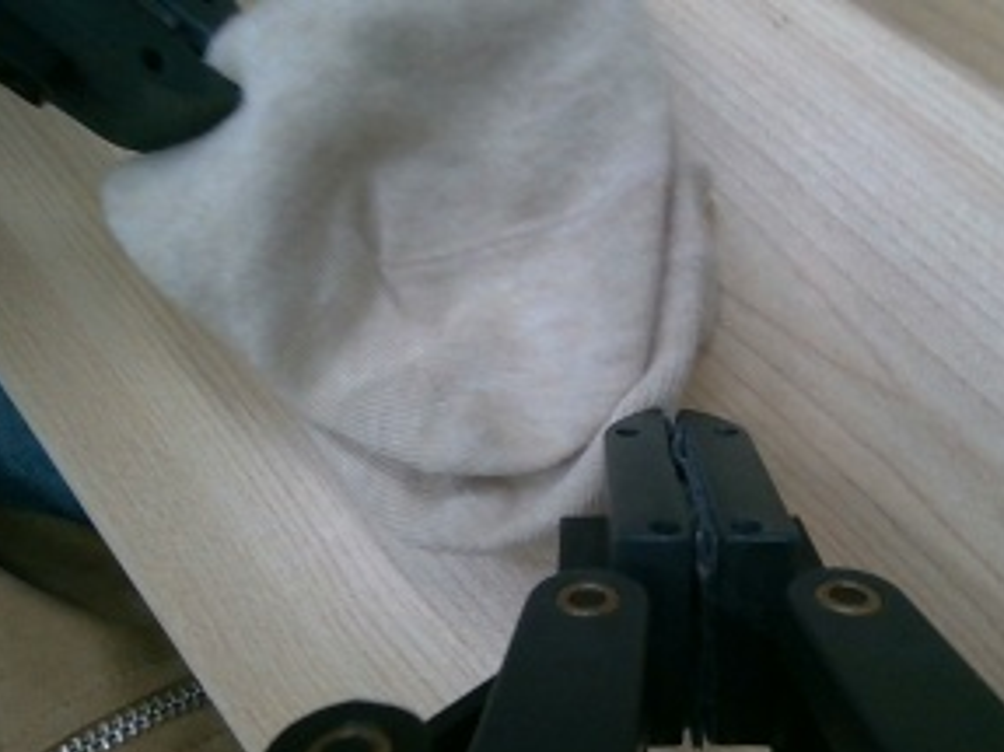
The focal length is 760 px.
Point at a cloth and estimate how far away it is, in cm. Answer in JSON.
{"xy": [421, 232], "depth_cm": 11.6}
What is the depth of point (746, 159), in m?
0.135
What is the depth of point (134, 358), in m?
0.156
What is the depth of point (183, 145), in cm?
10.9
